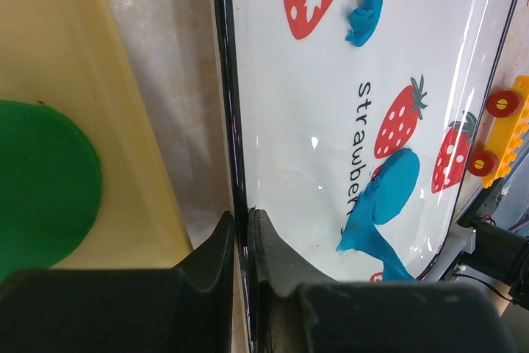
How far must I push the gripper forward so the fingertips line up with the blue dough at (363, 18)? About 77 mm, forward only.
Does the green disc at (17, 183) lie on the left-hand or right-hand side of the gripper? Left, as far as I can tell.
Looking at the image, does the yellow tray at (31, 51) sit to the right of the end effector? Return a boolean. False
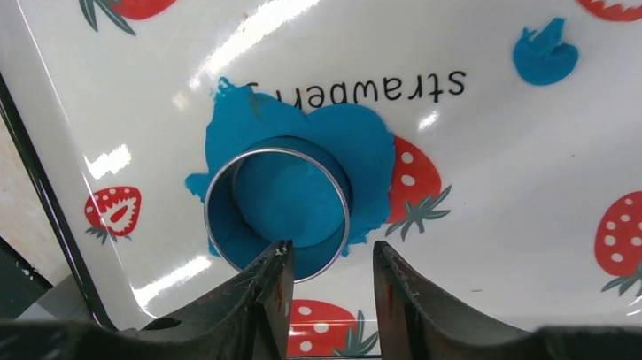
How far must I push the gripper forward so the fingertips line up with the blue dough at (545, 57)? About 83 mm, forward only.
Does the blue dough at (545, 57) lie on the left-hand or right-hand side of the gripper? Right, as far as I can tell.
